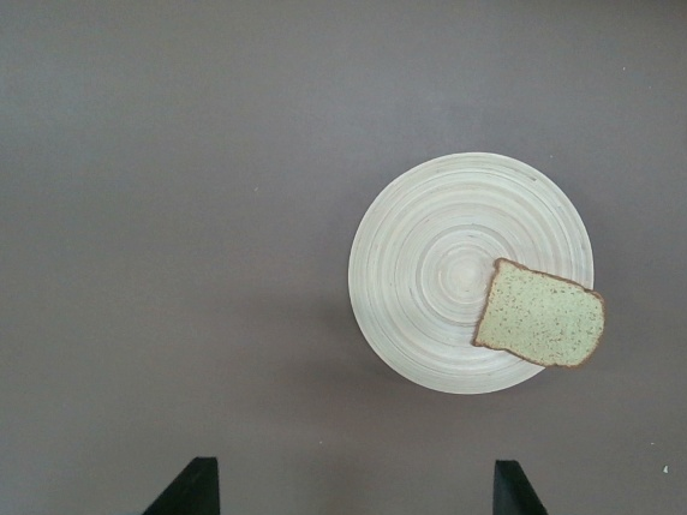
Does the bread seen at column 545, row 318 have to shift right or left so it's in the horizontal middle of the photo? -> left
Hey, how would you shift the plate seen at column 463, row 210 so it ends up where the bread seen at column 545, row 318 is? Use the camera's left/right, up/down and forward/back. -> right: 9.7 centimeters; down: 13.2 centimeters; back: 1.4 centimeters
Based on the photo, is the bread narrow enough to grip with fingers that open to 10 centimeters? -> no
